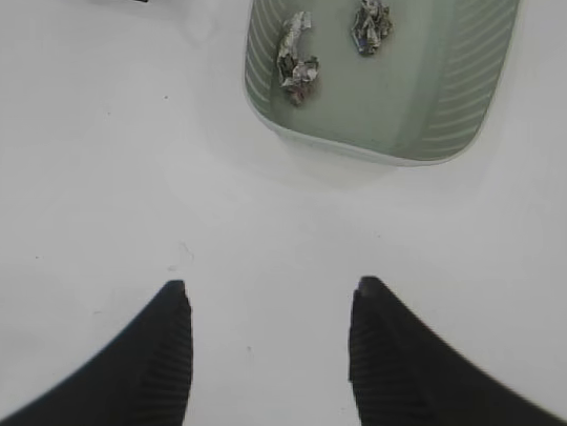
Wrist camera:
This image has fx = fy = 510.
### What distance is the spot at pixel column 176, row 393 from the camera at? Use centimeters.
10.4 centimeters

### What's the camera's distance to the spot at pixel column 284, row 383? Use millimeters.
389 millimeters

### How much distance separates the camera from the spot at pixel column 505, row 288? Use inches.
15.4 inches

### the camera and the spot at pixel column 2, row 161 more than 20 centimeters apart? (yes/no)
Yes

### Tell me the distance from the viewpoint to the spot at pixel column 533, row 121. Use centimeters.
39.6 centimeters

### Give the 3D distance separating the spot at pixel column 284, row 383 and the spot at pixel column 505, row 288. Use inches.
7.0 inches

